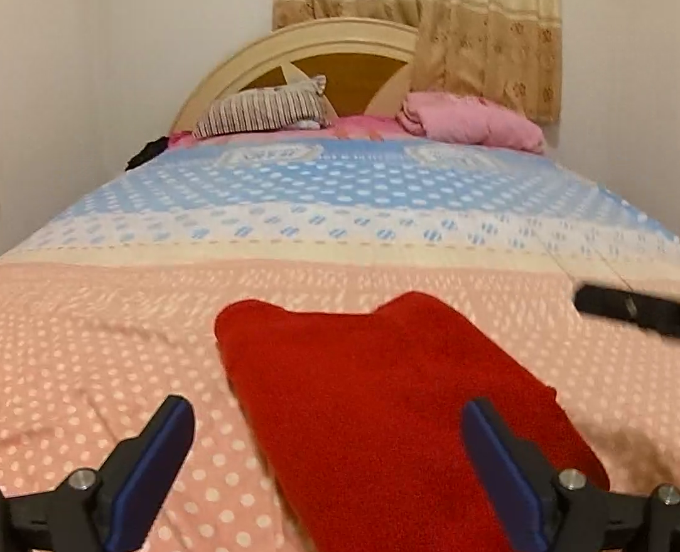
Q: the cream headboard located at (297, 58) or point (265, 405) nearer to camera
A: The closer one is point (265, 405).
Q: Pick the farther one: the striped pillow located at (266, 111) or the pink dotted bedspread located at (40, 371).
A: The striped pillow, I'd say.
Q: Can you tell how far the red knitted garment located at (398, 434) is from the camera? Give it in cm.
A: Estimated at 20.9 centimetres.
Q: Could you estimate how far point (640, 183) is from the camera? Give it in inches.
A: 65.7 inches from the camera.
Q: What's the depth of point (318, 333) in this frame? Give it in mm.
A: I'd estimate 297 millimetres.
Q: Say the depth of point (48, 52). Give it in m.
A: I'd say 1.236 metres.
